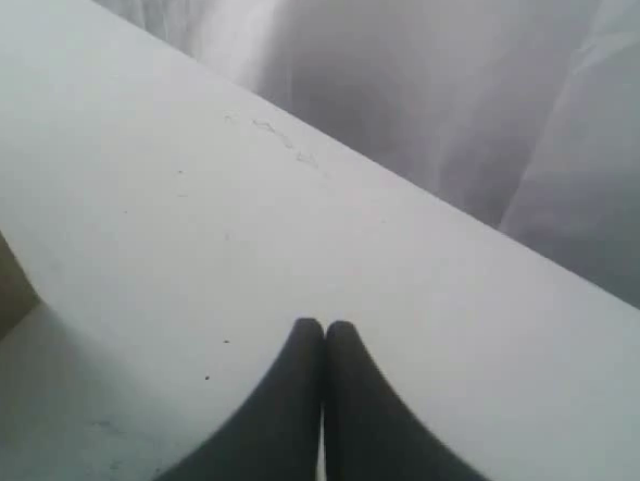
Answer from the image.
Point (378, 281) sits 34.8 centimeters from the camera.
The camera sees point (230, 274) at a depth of 33.8 centimeters.
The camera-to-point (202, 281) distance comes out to 33.3 centimeters.
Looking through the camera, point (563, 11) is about 34.8 centimeters away.
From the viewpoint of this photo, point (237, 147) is 41.7 centimeters away.
